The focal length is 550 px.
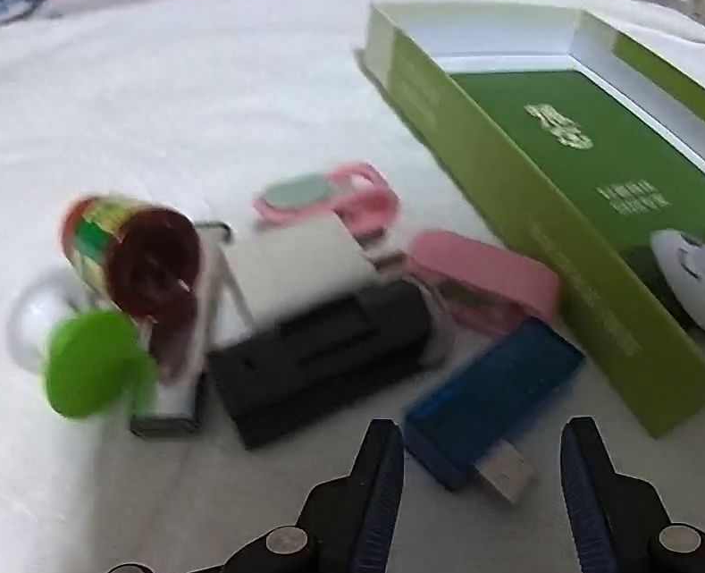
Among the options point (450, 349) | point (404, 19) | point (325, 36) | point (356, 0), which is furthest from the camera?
point (356, 0)

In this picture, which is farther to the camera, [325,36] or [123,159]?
[325,36]

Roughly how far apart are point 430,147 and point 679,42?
1.024 ft

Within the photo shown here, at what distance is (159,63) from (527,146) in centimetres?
21.5

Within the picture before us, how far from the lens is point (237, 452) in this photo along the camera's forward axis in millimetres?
138

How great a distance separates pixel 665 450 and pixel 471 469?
61mm

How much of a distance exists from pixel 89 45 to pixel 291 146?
204mm

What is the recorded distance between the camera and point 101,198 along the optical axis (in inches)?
6.35

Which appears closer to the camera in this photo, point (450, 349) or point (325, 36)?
point (450, 349)

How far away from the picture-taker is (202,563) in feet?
0.384

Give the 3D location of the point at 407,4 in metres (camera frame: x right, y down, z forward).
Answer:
(0.023, -0.148, 0.262)

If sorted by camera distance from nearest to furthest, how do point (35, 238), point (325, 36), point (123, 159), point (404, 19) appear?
point (35, 238)
point (123, 159)
point (404, 19)
point (325, 36)

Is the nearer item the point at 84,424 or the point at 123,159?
the point at 84,424

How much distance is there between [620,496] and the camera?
0.080 meters

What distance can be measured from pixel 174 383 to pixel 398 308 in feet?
0.215

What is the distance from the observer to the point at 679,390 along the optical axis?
0.122 m

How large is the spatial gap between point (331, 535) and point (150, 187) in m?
0.174

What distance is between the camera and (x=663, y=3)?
681 mm

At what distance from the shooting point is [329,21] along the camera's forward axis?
1.091 feet

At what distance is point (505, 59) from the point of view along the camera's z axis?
0.298 meters

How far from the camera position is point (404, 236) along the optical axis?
0.638 ft

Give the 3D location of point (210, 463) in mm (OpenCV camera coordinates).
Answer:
(-39, 45, 136)

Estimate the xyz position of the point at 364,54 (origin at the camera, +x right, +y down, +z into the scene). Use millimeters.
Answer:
(2, -133, 299)
